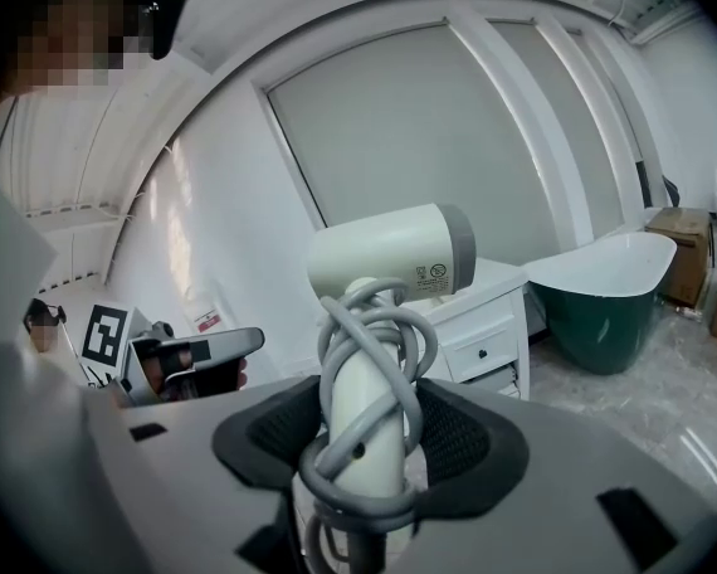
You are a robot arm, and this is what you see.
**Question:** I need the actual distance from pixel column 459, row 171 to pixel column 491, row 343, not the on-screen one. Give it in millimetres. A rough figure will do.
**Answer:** 1063 mm

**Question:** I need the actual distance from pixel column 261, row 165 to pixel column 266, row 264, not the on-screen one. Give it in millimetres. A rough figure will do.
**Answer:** 667 mm

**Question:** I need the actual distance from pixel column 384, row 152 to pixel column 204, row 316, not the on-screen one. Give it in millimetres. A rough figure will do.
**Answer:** 1743 mm

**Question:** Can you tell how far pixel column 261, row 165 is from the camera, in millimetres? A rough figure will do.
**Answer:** 1059 mm

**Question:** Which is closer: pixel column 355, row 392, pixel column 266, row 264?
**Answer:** pixel column 355, row 392

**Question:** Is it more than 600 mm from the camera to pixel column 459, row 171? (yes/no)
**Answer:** yes

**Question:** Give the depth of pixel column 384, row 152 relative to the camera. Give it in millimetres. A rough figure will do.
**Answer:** 1078 mm

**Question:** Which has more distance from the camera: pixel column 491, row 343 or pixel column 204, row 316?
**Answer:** pixel column 204, row 316

